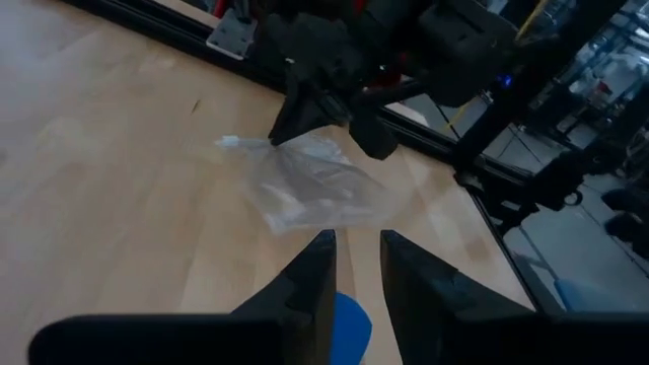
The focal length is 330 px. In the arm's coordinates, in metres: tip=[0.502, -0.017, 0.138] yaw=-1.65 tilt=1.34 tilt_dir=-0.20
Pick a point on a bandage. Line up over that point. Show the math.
Bandage: pixel (349, 323)
Going straight down, the gripper lands: below the image
Gap right in the image ~ 0.058 m
Gap up in the image ~ 0.047 m
Image right, in the arm's axes = (cos(yaw), sin(yaw)) = (cos(-1.65), sin(-1.65)) = (-0.079, -0.997)
Image up, in the arm's axes = (-sin(yaw), cos(yaw)) = (0.997, -0.079)
Move = gap right * image right + gap up * image up = 0.058 * (-0.079, -0.997) + 0.047 * (0.997, -0.079) = (0.042, -0.062) m
New position = tip + move = (0.502, -0.017) + (0.042, -0.062) = (0.544, -0.079) m
Length of the move = sqrt(0.042**2 + (-0.062)**2) = 0.075 m
Lined up already (within 0.02 m)? 0.075 >= 0.02, so no
